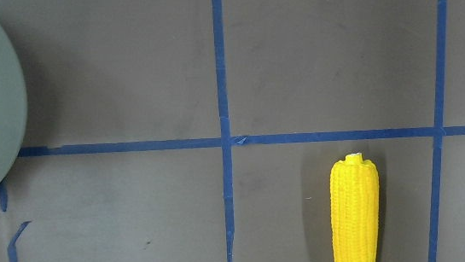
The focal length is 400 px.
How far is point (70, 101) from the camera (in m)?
0.413
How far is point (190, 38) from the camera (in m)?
0.408
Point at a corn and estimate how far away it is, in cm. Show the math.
Position in the image: (353, 175)
Edges: (333, 235), (376, 235)
Size in pixels = 376 - 333 = 43 px
Physical size ≈ 4.5 cm
Distance from the camera = focal length · physical size / size in pixels = 400 · 4.5 / 43 = 41.9 cm
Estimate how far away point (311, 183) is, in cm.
44.6
